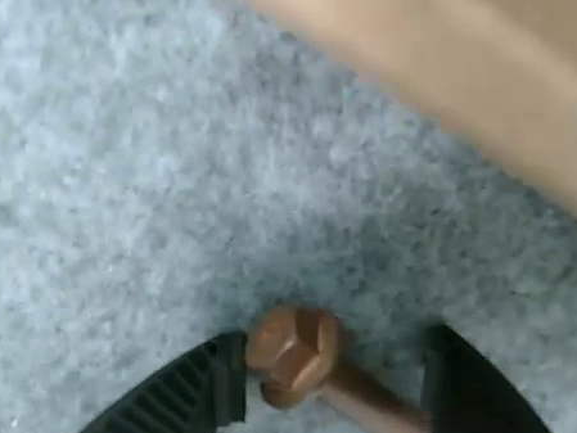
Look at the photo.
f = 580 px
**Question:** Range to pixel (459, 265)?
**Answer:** Pixel (459, 265) sits about 116 millimetres away.

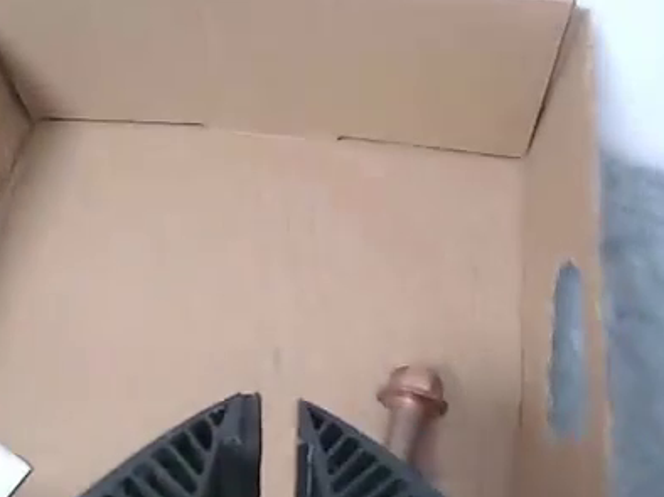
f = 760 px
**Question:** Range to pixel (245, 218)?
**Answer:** Pixel (245, 218) sits about 261 millimetres away.

